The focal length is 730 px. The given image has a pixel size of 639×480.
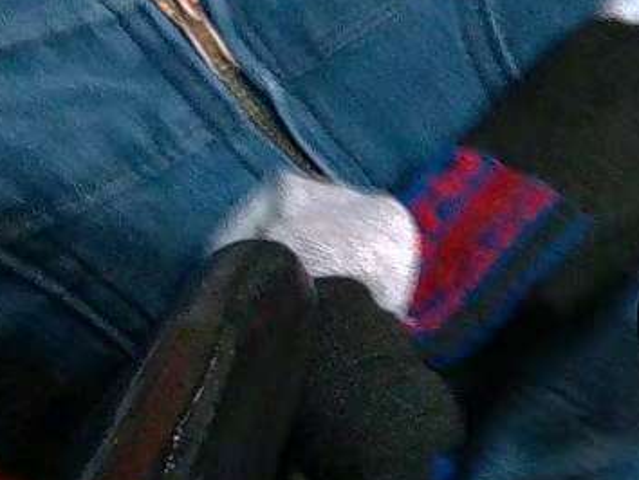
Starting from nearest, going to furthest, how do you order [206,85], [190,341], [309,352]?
[190,341] → [309,352] → [206,85]

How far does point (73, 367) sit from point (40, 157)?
3.6 centimetres

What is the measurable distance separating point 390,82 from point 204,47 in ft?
0.122

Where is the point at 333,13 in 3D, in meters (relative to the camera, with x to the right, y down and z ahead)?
(0.003, -0.047, 0.152)

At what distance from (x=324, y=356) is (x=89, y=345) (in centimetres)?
3.9

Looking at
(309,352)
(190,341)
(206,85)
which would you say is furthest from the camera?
(206,85)

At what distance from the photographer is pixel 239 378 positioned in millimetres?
72

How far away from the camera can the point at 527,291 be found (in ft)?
0.379

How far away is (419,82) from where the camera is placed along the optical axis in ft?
0.486

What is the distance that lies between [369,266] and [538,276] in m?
0.028

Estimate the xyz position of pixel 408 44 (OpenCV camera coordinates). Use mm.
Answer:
(19, -40, 150)

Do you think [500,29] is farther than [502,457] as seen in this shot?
Yes

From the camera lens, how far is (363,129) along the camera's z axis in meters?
0.144

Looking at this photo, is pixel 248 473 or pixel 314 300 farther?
pixel 314 300

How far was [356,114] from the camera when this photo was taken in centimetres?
14.5

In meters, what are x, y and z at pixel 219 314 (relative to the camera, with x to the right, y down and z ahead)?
(-0.010, 0.008, 0.076)

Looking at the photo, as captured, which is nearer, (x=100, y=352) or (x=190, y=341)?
(x=190, y=341)

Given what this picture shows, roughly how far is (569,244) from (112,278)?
0.243 feet

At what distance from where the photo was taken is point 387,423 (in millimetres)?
98

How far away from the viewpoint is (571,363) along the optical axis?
0.109 meters

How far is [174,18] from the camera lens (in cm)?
14.9

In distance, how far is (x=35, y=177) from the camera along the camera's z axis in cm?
12.5
